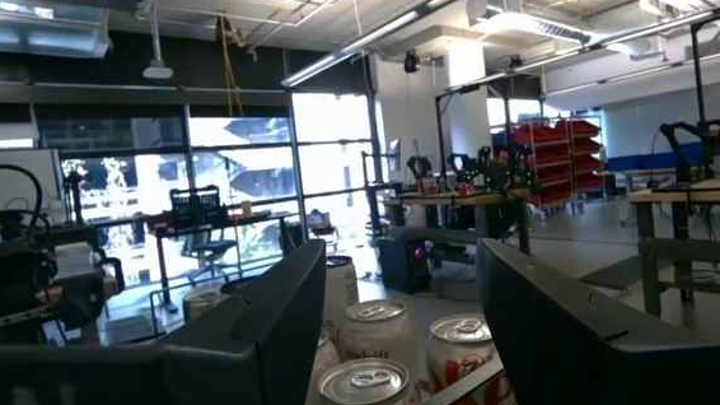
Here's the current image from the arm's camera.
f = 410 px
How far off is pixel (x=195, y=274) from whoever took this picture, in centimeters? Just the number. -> 329.9
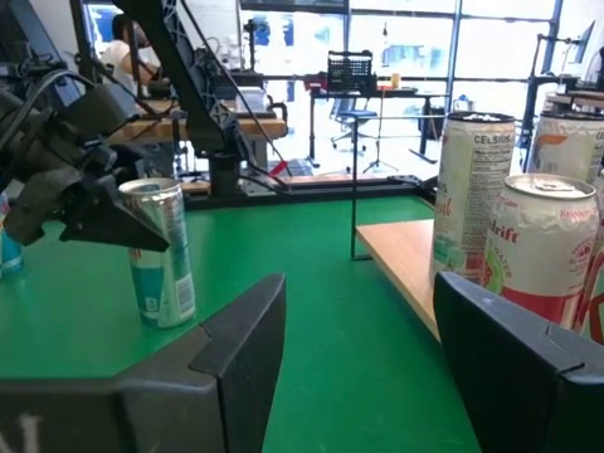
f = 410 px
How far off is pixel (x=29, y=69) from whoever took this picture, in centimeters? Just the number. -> 151.6
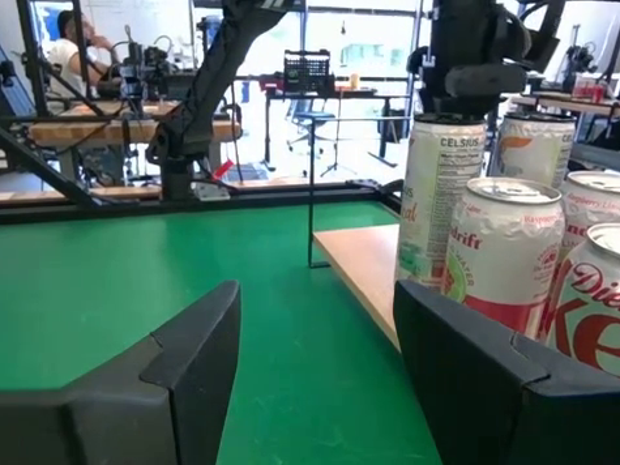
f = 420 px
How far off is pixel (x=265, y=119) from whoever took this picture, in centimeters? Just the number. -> 329.2
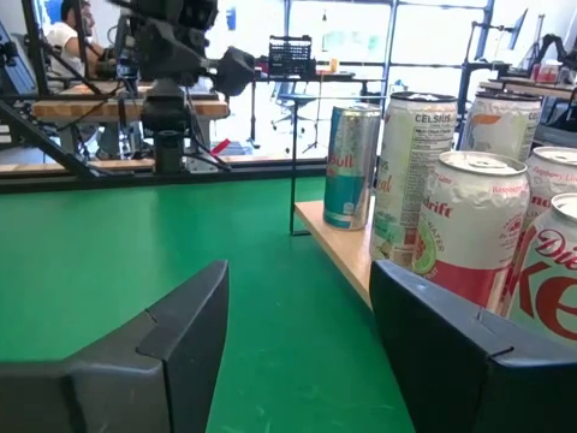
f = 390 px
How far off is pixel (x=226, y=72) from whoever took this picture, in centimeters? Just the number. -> 49.7
